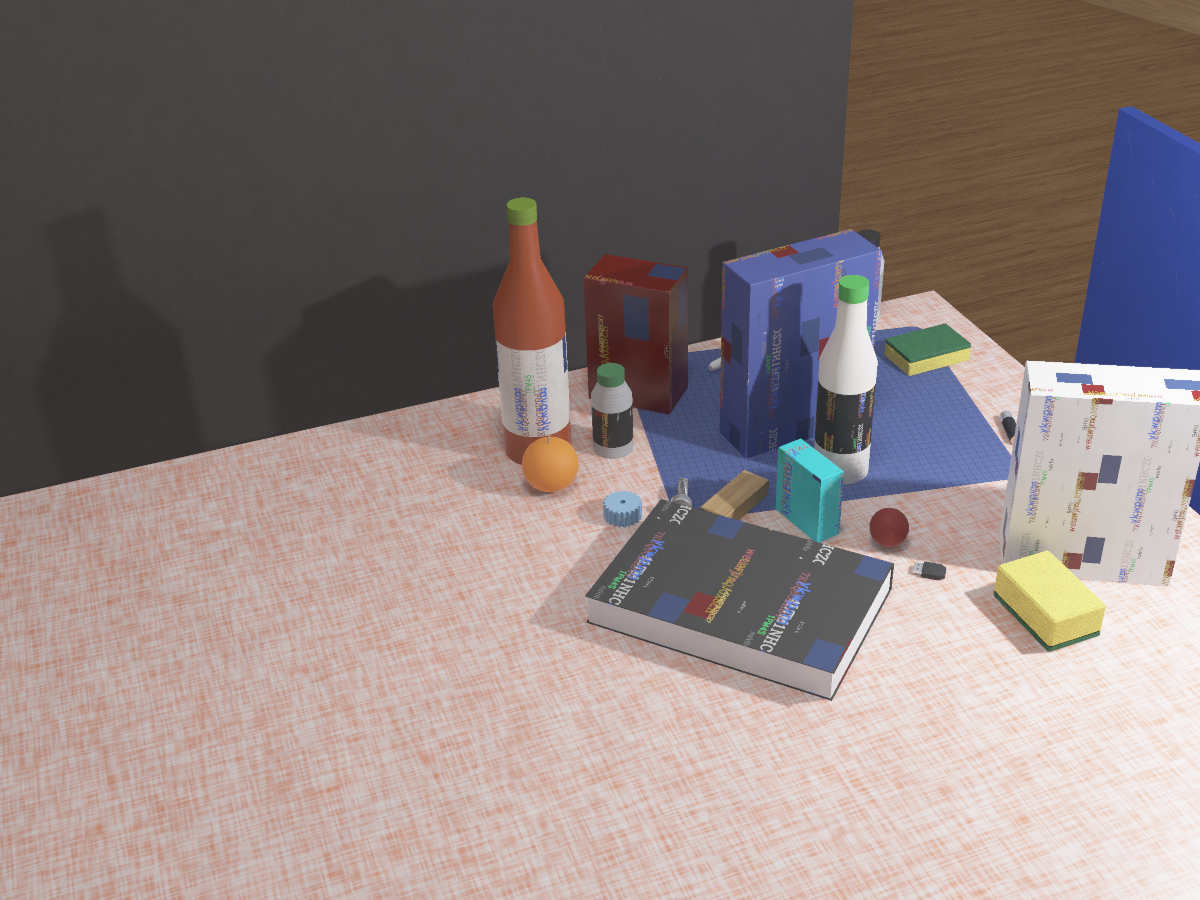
Q: Camera distance of the ball seen at (889, 527)? In m, please. Number only.
A: 1.48
Q: Could you figure out which of the book seen at (742, 597) and the bottle seen at (612, 413) is farther away?
A: bottle
Q: i need the depth for pixel (1107, 99)
In m, please. Number only.
A: 4.58
Q: 0.8 meters — is pixel (257, 488) closer than that to the camera?
A: No.
Q: Determine the distance from the book seen at (742, 597) to pixel (1123, 513). In m, please. Number only.
A: 0.37
Q: the depth at pixel (819, 741)? In m, please. Number only.
A: 1.29
Q: Kindly provide the distance between the ball seen at (889, 527) and the bottle seen at (612, 413). In m, please. Number only.
A: 0.33
Q: Depth to pixel (1145, 470), please. In m, please. Number only.
A: 1.37
